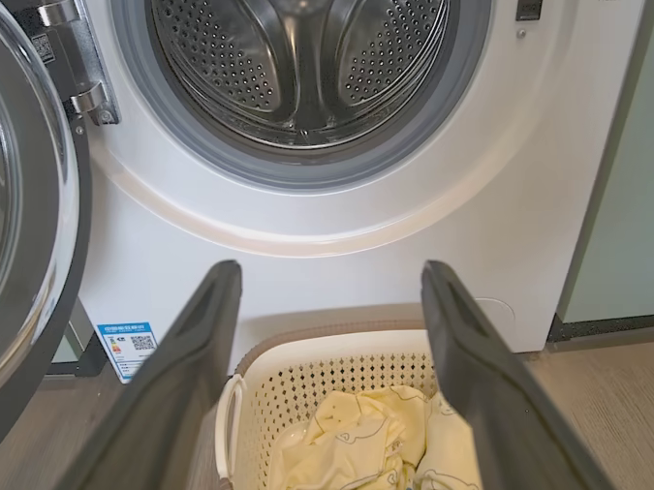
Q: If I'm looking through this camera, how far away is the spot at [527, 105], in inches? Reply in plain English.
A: Measured from the camera, the spot at [527, 105] is 18.3 inches away.
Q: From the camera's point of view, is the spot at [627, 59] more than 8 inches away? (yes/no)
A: Yes.
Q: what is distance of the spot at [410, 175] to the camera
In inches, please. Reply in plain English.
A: The picture puts the spot at [410, 175] at a depth of 20.2 inches.
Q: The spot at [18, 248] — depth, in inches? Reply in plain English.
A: The camera's distance to the spot at [18, 248] comes out to 14.3 inches.
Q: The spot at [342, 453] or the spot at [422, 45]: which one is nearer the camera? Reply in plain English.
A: Out of the spot at [342, 453] and the spot at [422, 45], closest to the camera is the spot at [422, 45].
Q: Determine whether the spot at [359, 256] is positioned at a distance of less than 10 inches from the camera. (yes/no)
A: No.
